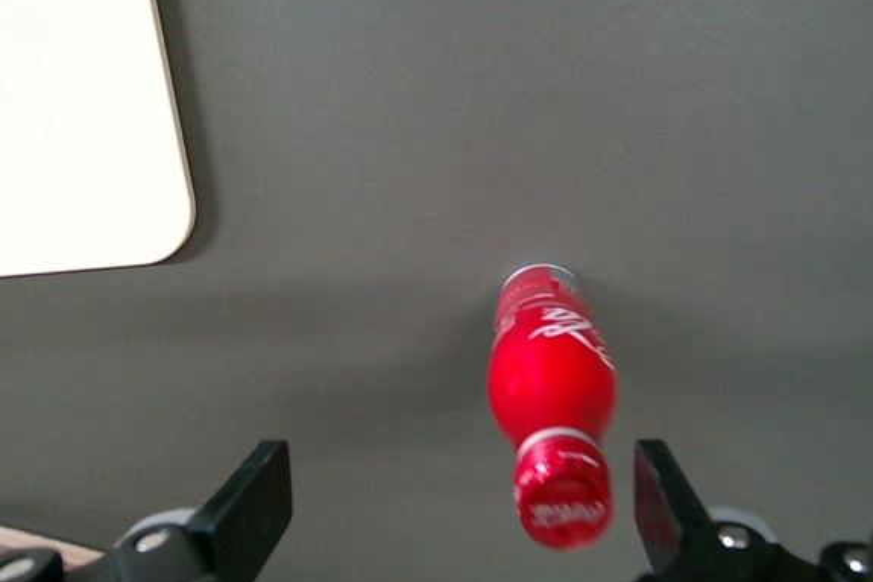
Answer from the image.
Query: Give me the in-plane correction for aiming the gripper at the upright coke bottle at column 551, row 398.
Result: 1.1 in to the right and 0.1 in up
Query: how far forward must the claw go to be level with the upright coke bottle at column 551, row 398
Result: 1.2 in
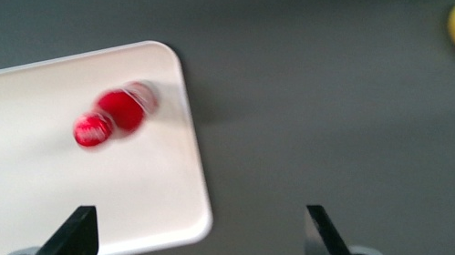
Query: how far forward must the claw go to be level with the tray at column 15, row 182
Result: 11.1 in
